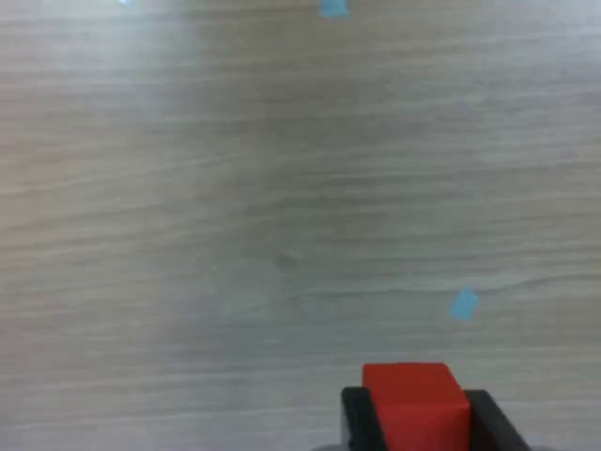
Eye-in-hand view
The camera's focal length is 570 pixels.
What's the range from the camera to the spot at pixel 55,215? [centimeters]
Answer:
26.1
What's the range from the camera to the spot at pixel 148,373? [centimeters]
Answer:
28.1
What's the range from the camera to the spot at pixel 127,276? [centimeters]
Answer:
26.9
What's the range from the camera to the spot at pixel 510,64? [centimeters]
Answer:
24.7
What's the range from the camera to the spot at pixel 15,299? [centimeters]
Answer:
27.1
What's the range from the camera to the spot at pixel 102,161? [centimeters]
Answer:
25.5
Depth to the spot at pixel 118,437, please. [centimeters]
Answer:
28.9
